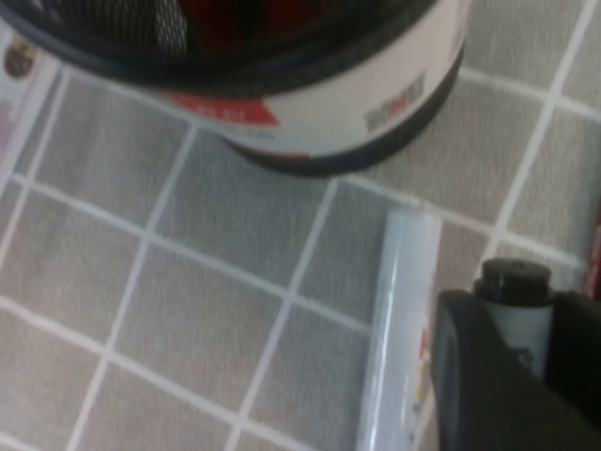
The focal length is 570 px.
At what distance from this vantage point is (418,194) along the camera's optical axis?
0.574 feet

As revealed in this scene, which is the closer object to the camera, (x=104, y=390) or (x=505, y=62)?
(x=505, y=62)

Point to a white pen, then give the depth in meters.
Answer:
(394,329), 0.161 meters

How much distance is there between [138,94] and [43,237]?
61 millimetres

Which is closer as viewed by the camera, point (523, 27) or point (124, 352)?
point (523, 27)

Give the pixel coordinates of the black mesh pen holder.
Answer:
(282,85)

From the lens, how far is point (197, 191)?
7.50 inches

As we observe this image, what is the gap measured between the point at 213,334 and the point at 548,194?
112 millimetres

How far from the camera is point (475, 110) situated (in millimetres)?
174

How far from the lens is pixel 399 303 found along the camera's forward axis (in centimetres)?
16.1

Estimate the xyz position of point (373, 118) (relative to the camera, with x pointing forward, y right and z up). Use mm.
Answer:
(130, 18, 26)

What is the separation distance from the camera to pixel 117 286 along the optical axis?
19.5 cm

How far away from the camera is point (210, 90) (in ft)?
0.299

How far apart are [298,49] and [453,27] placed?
0.149 feet

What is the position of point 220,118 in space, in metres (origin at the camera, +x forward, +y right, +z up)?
(0.111, -0.014, 0.022)

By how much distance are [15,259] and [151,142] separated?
65mm

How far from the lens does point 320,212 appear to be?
0.181 metres

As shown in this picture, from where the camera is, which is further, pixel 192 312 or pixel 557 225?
pixel 192 312

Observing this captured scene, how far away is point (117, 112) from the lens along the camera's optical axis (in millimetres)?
198
